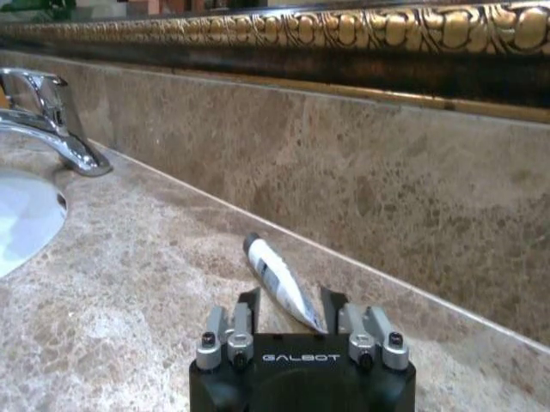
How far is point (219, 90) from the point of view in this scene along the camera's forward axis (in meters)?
0.354

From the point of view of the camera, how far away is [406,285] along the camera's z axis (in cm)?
26.5

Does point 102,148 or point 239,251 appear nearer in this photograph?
point 239,251

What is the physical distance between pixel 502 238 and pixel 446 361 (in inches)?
3.28

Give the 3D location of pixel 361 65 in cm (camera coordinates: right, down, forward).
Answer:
(7.3, -9.6, 24.2)

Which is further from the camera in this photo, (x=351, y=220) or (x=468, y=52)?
(x=351, y=220)

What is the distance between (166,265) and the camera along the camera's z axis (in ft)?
0.944

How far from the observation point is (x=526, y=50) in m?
0.173

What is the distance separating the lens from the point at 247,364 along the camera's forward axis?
4.97 inches

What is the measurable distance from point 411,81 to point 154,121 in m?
0.388

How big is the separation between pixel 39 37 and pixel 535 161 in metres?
0.892

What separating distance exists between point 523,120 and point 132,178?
1.616 feet

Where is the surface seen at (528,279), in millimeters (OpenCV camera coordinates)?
(189, 38, 208)

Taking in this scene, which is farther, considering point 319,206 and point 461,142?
point 319,206

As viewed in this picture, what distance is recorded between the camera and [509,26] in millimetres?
173

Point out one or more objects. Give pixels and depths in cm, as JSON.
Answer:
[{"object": "white tube", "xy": [278, 279], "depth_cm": 24.5}]

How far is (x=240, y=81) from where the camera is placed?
0.331m

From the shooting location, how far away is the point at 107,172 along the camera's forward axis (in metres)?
0.480
